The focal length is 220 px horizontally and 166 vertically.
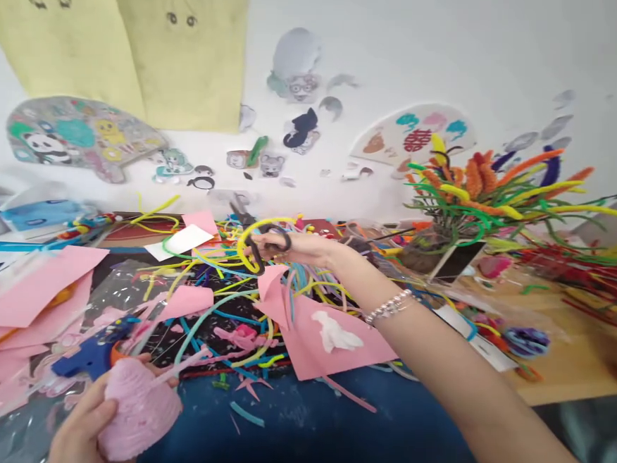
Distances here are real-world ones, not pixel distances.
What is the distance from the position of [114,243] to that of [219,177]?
337mm

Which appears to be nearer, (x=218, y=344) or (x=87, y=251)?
(x=218, y=344)

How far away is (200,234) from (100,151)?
0.337m

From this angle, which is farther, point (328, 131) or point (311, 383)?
point (328, 131)

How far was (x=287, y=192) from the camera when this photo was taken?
25.61 inches

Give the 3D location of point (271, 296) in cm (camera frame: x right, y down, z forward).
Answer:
(-6.7, 15.5, 39.1)

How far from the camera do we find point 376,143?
61.7 centimetres

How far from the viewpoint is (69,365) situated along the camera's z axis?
0.689 ft

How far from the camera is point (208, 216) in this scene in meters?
0.537

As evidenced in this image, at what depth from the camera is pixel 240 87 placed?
43.2cm

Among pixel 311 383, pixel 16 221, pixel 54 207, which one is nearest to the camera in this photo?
pixel 311 383

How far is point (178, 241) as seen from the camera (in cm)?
46.8

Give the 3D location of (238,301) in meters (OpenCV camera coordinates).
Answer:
(-0.126, 0.170, 0.385)

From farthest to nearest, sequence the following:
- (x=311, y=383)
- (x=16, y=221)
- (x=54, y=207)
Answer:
(x=54, y=207) > (x=16, y=221) > (x=311, y=383)

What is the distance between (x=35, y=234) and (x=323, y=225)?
2.374ft

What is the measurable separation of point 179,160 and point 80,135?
204 mm

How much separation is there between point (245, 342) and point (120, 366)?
0.584 feet

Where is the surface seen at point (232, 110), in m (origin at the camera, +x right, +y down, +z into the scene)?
(-0.160, -0.341, 0.456)

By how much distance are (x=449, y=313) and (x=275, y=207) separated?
50.4 centimetres

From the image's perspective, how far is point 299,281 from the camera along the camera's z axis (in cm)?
43.7

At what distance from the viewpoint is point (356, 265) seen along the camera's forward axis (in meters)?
0.289

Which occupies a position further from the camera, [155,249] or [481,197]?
[481,197]

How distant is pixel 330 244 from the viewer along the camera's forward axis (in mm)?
299
